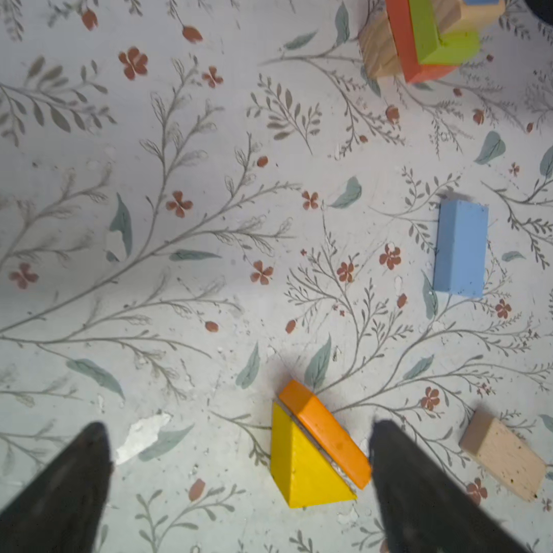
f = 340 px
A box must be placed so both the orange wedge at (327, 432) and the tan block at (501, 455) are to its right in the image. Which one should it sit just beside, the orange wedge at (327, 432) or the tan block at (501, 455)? the orange wedge
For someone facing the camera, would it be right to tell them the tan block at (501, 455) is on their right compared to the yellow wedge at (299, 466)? no
